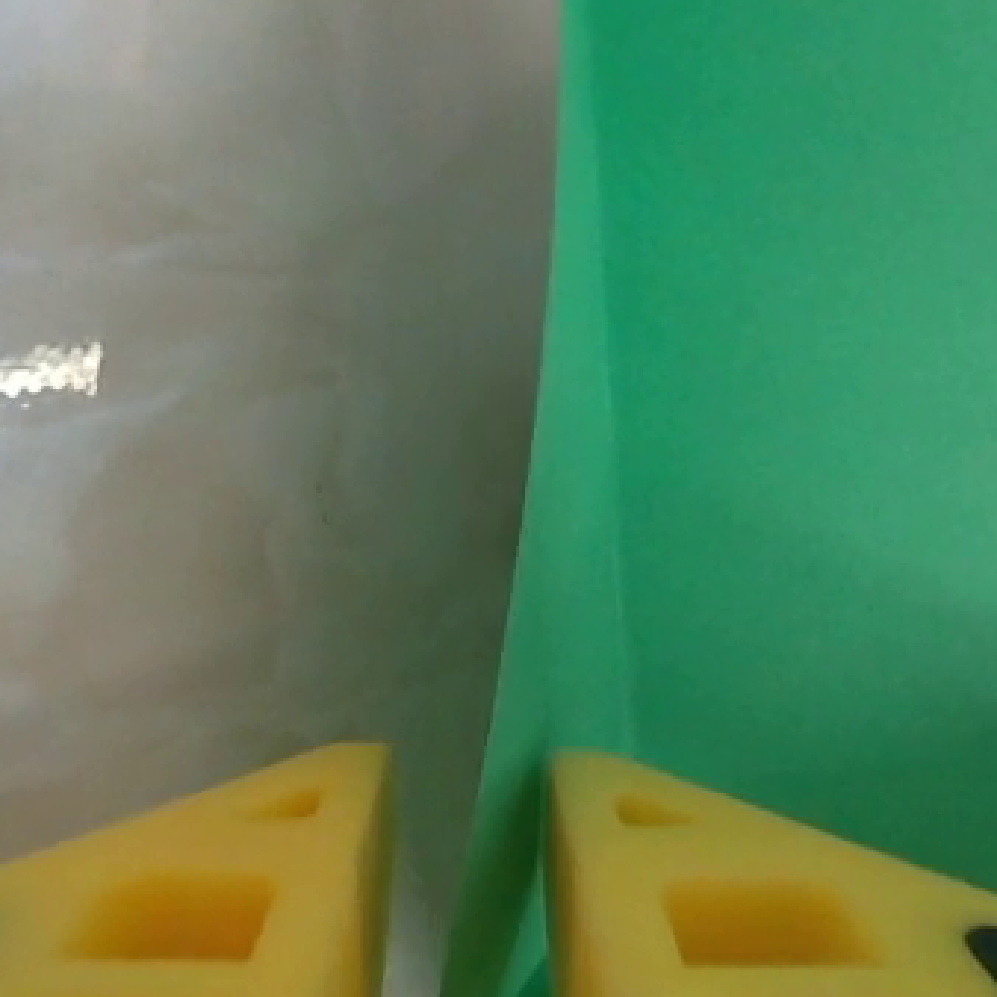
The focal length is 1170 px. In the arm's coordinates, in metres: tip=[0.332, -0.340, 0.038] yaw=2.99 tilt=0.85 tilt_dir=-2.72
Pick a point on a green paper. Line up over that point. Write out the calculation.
Green paper: pixel (971, 228)
Spot straight below the gripper: (474, 802)
Offset right in the picture ~ 0.028 m
Offset up in the picture ~ 0.047 m
Picture right, in the arm's axes = (cos(yaw), sin(yaw)) = (cos(2.99), sin(2.99)) = (-0.989, 0.151)
Picture up, in the arm's axes = (-sin(yaw), cos(yaw)) = (-0.151, -0.989)
Move = offset right * picture right + offset up * picture up = 0.028 * (-0.989, 0.151) + 0.047 * (-0.151, -0.989) = (-0.035, -0.042) m
New position = tip + move = (0.332, -0.340) + (-0.035, -0.042) = (0.297, -0.382) m
Length of the move = sqrt((-0.035)**2 + (-0.042)**2) = 0.055 m
Already lined up (within 0.02 m)? 0.055 >= 0.02, so no
